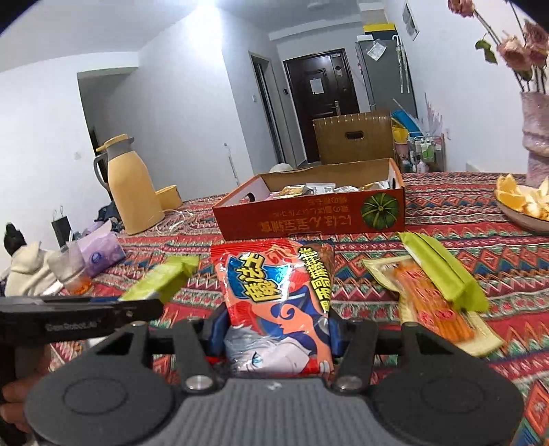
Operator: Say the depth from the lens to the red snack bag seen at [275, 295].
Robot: 0.12 meters
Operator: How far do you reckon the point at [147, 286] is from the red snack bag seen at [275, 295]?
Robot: 0.15 meters
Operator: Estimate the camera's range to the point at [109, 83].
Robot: 2.80 meters
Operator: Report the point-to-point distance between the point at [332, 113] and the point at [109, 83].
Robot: 3.99 meters
